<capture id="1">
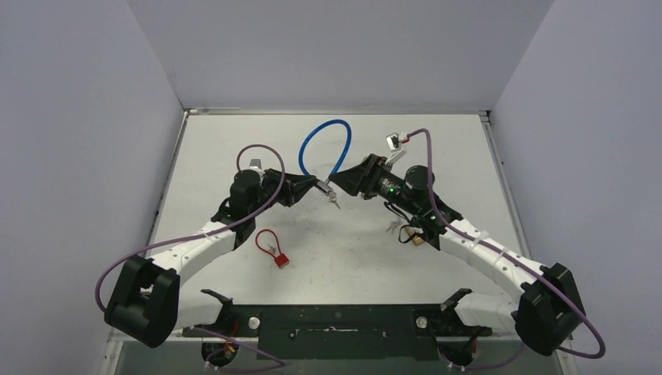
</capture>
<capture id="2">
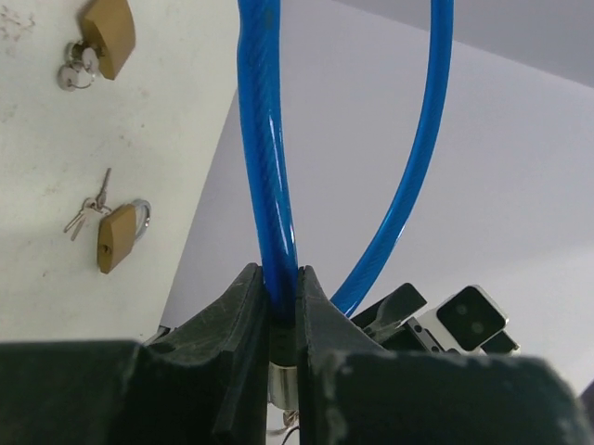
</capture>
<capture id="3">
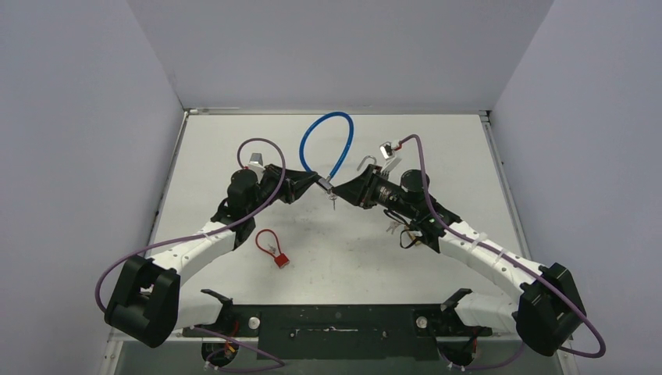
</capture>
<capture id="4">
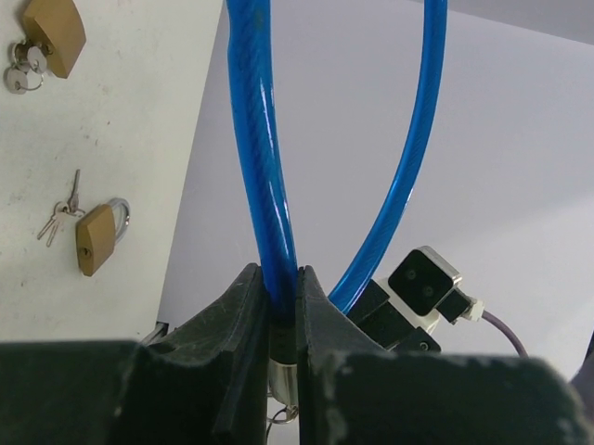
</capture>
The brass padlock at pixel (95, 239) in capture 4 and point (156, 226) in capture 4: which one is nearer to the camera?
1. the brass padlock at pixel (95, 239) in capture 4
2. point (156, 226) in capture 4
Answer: 1. the brass padlock at pixel (95, 239) in capture 4
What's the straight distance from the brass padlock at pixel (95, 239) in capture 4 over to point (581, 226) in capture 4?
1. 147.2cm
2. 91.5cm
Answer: 2. 91.5cm
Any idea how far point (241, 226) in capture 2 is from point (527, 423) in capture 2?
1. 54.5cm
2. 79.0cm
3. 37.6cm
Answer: 2. 79.0cm
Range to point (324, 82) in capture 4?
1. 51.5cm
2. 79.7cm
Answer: 2. 79.7cm
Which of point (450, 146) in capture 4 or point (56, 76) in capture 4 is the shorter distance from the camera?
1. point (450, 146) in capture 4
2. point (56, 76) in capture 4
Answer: 2. point (56, 76) in capture 4
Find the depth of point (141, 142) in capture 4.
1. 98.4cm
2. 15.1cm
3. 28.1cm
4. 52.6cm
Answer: 4. 52.6cm
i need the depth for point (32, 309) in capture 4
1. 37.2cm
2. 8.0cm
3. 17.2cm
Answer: 1. 37.2cm
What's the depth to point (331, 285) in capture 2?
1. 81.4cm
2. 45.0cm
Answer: 1. 81.4cm
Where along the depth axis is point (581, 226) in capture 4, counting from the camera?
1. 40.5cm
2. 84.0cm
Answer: 2. 84.0cm
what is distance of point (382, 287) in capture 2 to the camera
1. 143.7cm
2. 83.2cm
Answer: 2. 83.2cm
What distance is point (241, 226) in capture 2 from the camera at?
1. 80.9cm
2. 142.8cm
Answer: 1. 80.9cm
